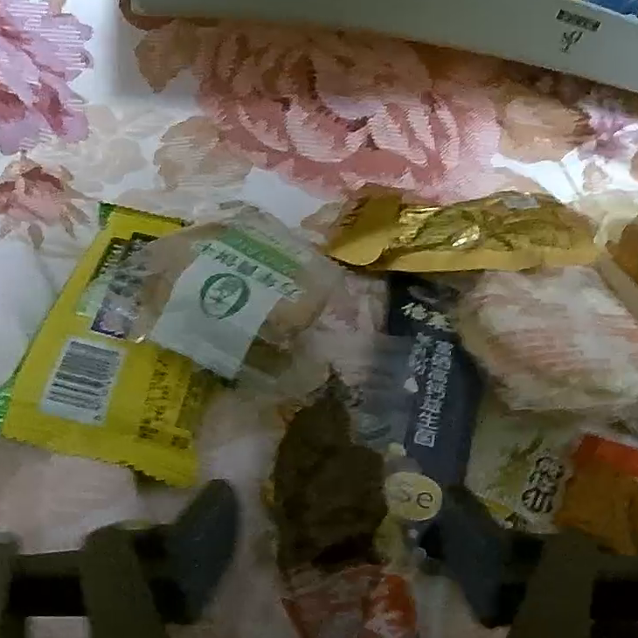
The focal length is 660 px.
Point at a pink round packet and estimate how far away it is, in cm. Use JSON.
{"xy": [559, 338], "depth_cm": 20.5}
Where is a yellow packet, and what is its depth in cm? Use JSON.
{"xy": [96, 373], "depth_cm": 16.5}
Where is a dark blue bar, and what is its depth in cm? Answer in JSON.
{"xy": [433, 373], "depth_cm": 20.8}
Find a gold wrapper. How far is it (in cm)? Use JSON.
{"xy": [463, 242], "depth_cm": 24.3}
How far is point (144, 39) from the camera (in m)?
0.256
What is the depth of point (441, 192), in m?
0.296
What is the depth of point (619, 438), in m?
0.215
